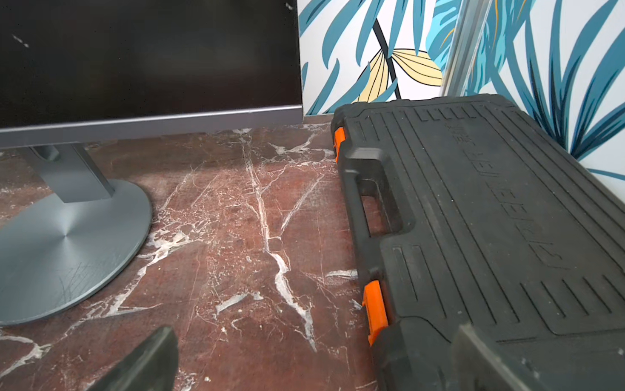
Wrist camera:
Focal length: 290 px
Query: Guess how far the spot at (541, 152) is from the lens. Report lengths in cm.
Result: Roughly 34.1 cm.
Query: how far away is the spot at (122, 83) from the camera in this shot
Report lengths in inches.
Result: Roughly 7.8 in.
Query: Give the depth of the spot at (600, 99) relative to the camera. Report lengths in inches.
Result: Roughly 12.2 in.
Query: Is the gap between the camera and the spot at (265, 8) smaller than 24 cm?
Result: Yes.
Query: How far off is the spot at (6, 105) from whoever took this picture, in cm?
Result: Roughly 20.3 cm.
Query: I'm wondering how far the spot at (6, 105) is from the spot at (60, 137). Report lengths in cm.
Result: Roughly 3.5 cm.
